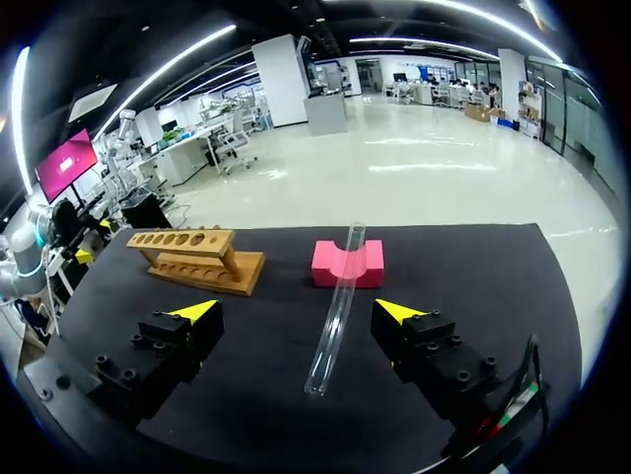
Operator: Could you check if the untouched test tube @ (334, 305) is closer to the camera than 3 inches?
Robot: nope
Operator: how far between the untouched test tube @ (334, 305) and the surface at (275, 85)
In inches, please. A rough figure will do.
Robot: 205 inches
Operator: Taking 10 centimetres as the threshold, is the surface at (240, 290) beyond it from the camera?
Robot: yep
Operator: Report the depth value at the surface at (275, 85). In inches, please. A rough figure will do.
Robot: 158 inches
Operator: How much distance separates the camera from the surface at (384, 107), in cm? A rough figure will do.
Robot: 453 centimetres
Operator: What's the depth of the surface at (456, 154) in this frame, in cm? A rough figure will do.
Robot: 215 centimetres
